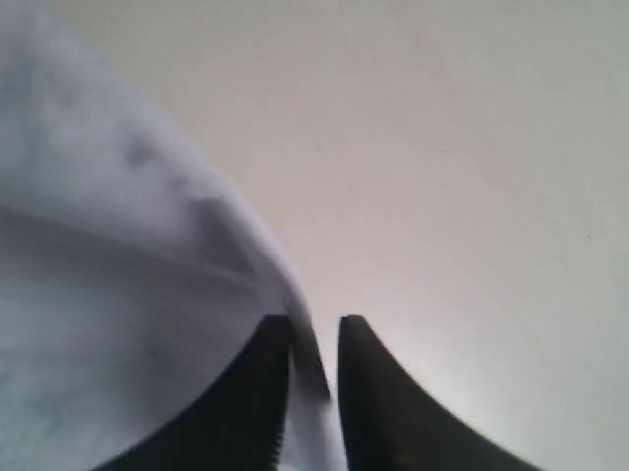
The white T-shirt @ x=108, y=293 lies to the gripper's left.
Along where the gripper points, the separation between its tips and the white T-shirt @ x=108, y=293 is 0.04 m.
